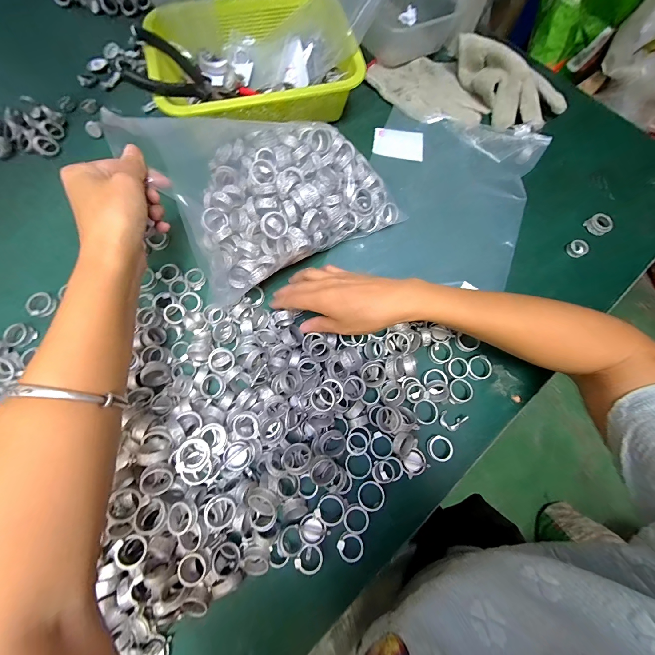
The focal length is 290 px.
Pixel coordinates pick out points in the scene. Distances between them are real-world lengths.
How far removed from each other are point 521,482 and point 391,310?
3.639ft

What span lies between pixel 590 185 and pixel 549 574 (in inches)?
19.78

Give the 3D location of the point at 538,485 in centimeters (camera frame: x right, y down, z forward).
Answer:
(71.6, 53.7, 99.5)

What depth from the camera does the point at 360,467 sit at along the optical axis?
1.026 feet

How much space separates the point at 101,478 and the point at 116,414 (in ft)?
0.12

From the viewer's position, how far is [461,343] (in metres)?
0.34

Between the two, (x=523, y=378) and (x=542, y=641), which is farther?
(x=523, y=378)

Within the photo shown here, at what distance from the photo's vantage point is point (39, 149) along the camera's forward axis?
400mm

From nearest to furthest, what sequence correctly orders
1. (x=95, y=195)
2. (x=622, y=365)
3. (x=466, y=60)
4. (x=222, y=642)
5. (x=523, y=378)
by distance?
(x=95, y=195)
(x=622, y=365)
(x=222, y=642)
(x=523, y=378)
(x=466, y=60)

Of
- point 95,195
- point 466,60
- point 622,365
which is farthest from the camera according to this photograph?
point 466,60

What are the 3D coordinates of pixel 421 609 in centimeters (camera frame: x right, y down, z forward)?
(6.7, 20.0, 20.8)

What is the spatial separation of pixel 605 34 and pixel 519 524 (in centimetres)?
170.3

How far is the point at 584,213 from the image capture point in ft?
1.34

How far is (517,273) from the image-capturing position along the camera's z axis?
376 mm

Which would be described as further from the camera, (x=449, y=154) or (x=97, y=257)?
(x=449, y=154)

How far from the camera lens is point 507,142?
41.9 cm

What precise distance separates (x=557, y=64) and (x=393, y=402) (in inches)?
61.29

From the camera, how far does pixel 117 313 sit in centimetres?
20.1

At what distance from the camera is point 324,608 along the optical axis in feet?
0.95

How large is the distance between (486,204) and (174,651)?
23.48 inches

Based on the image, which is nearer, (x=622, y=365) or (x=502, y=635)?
(x=502, y=635)

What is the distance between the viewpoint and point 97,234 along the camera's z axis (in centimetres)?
20.9

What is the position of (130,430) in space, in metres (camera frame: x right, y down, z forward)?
(-0.179, 0.093, 0.266)
